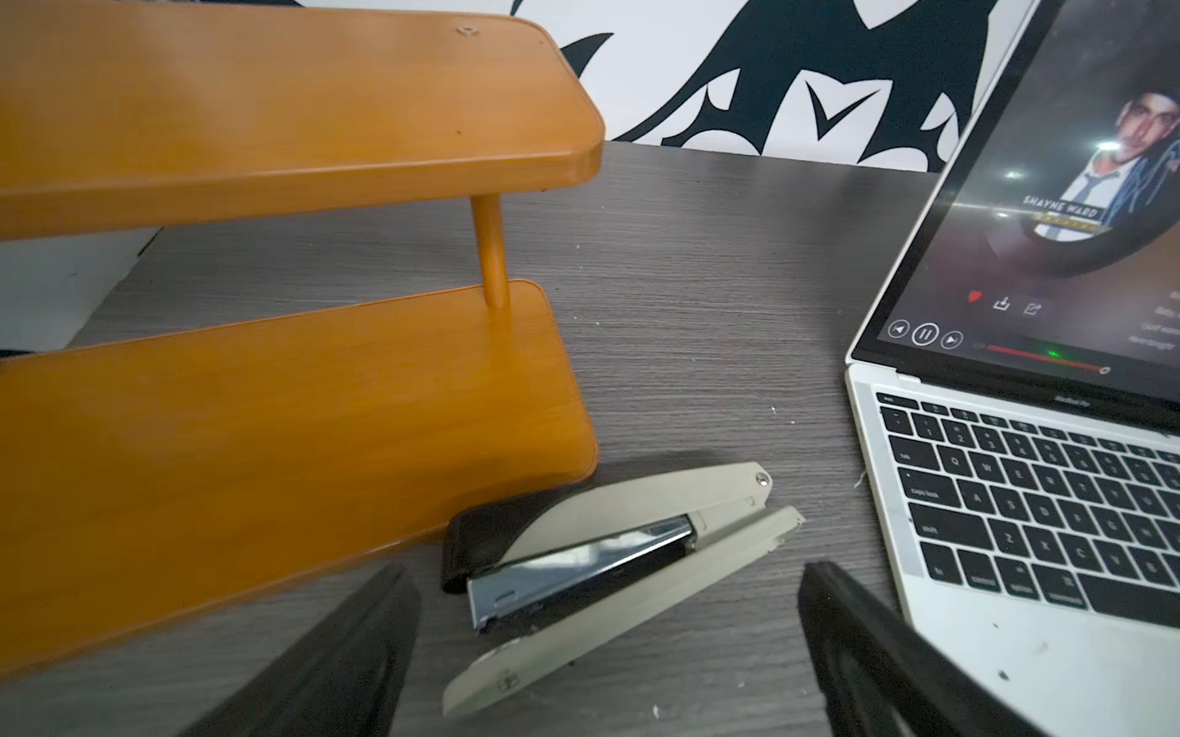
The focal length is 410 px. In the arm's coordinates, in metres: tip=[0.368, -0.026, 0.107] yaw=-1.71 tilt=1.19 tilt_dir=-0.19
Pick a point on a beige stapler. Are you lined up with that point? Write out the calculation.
Beige stapler: pixel (613, 562)
Spot straight below the gripper: (579, 636)
Error right in the image ≈ 0.012 m
Error up in the image ≈ 0.024 m
Image right, in the arm's axes = (cos(yaw), sin(yaw)) = (cos(-1.71), sin(-1.71)) = (-0.139, -0.990)
Image up, in the arm's axes = (-sin(yaw), cos(yaw)) = (0.990, -0.139)
Move = error right × image right + error up × image up = 0.012 × (-0.139, -0.990) + 0.024 × (0.990, -0.139) = (0.022, -0.015) m
New position = tip + move = (0.368, -0.026) + (0.022, -0.015) = (0.390, -0.041) m
Distance to move = √(0.022² + (-0.015)²) = 0.027 m
Lined up (within 0.02 m)? 0.027 ≥ 0.02, so no
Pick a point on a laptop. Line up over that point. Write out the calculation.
Laptop: pixel (1021, 511)
Spot straight below the gripper: (579, 636)
Error right in the image ≈ 0.242 m
Error up in the image ≈ 0.061 m
Image right, in the arm's axes = (cos(yaw), sin(yaw)) = (cos(-1.71), sin(-1.71)) = (-0.139, -0.990)
Image up, in the arm's axes = (-sin(yaw), cos(yaw)) = (0.990, -0.139)
Move = error right × image right + error up × image up = 0.242 × (-0.139, -0.990) + 0.061 × (0.990, -0.139) = (0.027, -0.248) m
New position = tip + move = (0.368, -0.026) + (0.027, -0.248) = (0.395, -0.274) m
Distance to move = √(0.027² + (-0.248)²) = 0.249 m
Lined up before moving (within 0.02 m)? 0.249 ≥ 0.02, so no
